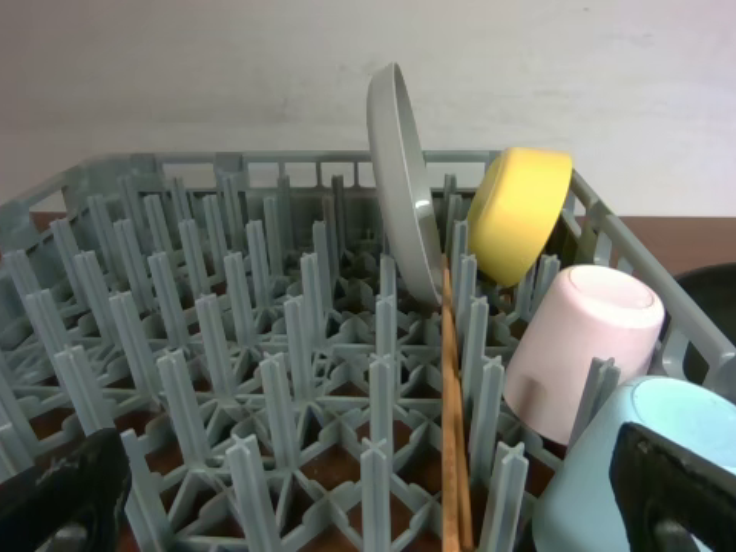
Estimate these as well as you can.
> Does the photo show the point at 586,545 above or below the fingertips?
below
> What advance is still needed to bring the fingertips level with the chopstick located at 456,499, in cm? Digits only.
9.7
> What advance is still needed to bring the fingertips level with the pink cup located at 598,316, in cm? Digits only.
14.4
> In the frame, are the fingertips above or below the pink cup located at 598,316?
below
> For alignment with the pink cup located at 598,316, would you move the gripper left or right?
right
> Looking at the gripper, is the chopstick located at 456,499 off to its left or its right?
right
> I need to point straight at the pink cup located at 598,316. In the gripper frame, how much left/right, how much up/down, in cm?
right 11.3, down 5.5
